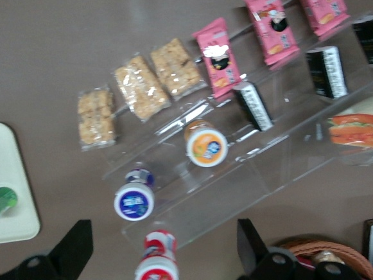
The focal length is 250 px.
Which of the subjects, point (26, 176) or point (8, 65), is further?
point (26, 176)

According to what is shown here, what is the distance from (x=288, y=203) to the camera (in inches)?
22.26

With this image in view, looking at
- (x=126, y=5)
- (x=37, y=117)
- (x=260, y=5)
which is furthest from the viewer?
(x=37, y=117)

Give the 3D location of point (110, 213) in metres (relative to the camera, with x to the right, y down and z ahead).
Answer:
(-0.170, 0.162, 0.547)

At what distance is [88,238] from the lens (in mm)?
134

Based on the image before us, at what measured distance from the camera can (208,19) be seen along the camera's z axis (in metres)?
0.461

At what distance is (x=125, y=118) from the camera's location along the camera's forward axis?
498 mm

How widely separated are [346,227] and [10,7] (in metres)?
0.843

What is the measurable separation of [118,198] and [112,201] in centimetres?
20.2

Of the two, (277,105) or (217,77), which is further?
(277,105)

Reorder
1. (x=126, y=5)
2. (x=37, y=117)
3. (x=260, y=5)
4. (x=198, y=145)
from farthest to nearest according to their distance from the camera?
(x=37, y=117)
(x=126, y=5)
(x=260, y=5)
(x=198, y=145)

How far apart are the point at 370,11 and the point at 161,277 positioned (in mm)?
592

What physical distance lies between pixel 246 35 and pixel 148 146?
0.292 meters

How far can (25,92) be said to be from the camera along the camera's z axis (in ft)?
1.562

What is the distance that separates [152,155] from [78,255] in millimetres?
399

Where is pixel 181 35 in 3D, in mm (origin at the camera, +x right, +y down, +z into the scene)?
(-10, -198, 466)

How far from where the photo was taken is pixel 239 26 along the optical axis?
1.529 feet

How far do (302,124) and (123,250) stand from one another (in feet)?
1.536

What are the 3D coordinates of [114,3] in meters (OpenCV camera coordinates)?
(-0.133, -0.253, 0.447)

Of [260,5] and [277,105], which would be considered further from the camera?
[277,105]

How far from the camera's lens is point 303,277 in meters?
0.094

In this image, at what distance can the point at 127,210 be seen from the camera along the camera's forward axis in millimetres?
360

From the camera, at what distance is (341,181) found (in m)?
0.559
